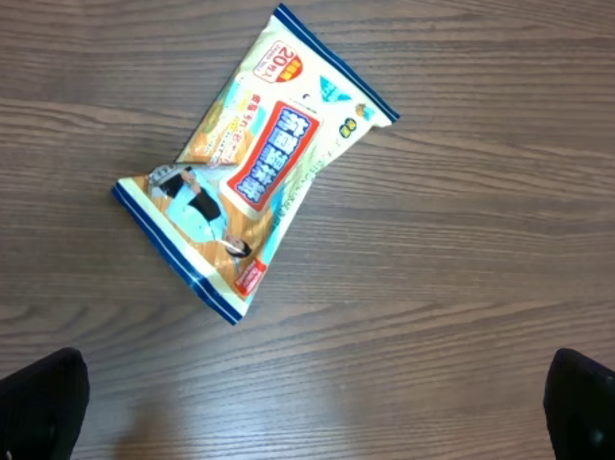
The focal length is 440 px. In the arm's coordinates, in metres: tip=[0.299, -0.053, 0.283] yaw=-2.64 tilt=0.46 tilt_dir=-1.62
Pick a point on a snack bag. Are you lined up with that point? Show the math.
Snack bag: pixel (213, 205)
Going straight down, the gripper lands at: (224, 241)
Offset right in the image ≈ -0.008 m
Offset up in the image ≈ 0.029 m
Image right, in the arm's axes = (cos(yaw), sin(yaw)) = (cos(-2.64), sin(-2.64)) = (-0.877, -0.481)
Image up, in the arm's axes = (-sin(yaw), cos(yaw)) = (0.481, -0.877)
Move = offset right * image right + offset up * image up = -0.008 * (-0.877, -0.481) + 0.029 * (0.481, -0.877) = (0.021, -0.022) m
Target = tip + move = (0.299, -0.053) + (0.021, -0.022) = (0.320, -0.075) m
Distance to move = sqrt(0.021^2 + (-0.022)^2) = 0.030 m
Lined up (within 0.02 m)? 0.030 >= 0.02, so no
